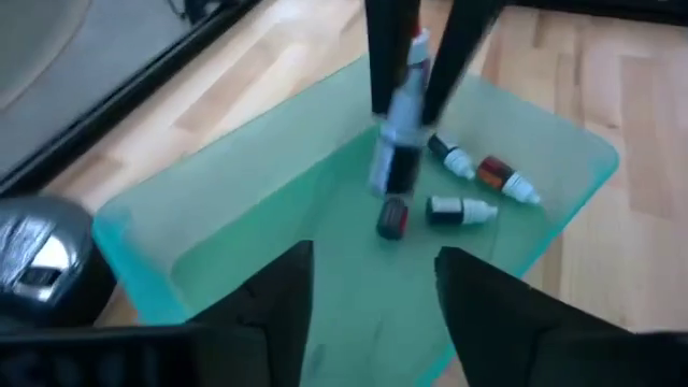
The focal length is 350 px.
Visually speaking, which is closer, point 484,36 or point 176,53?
point 484,36

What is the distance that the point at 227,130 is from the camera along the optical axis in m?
0.330

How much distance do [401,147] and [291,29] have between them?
0.373 metres

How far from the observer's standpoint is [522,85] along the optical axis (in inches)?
13.77

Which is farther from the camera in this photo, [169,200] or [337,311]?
[169,200]

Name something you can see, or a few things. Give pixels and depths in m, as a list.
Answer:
- red label [498, 175]: 0.259 m

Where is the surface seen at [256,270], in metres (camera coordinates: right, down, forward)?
(-0.063, 0.051, 0.241)

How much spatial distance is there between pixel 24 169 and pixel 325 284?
27.6 centimetres

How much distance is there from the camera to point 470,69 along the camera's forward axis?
1.207ft

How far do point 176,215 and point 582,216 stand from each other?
1.007ft

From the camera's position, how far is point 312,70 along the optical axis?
1.255 ft

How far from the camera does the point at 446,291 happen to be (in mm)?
96

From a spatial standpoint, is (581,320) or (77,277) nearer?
(581,320)

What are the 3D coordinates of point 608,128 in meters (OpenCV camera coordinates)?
(0.233, -0.061, 0.306)

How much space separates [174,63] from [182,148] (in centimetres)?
13.3

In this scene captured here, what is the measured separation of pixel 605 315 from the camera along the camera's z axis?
210 mm

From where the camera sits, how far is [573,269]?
22.9cm

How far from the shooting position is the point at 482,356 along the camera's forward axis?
7.9 centimetres
